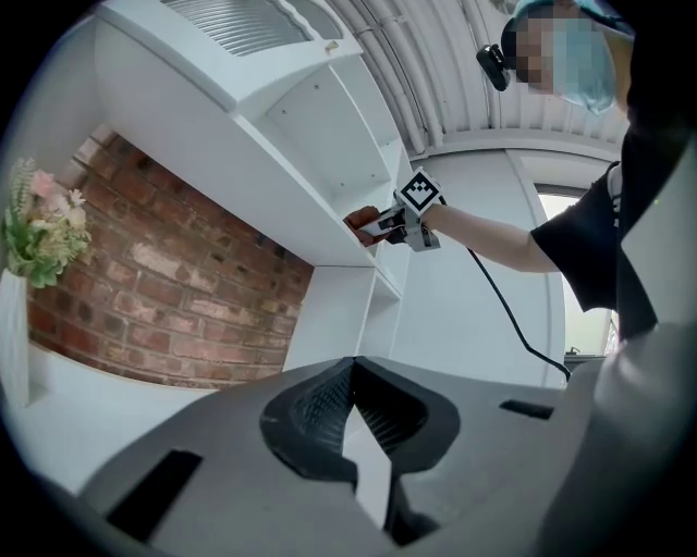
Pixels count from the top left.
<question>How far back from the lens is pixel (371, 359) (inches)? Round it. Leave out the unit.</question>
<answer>4</answer>
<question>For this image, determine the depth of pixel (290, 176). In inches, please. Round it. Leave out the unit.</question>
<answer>8</answer>
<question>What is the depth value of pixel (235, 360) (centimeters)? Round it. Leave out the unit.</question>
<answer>40</answer>
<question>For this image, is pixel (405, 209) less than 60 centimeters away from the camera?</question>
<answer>Yes</answer>
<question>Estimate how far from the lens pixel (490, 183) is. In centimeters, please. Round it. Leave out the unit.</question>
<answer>97</answer>
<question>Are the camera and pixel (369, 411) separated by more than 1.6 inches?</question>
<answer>Yes</answer>
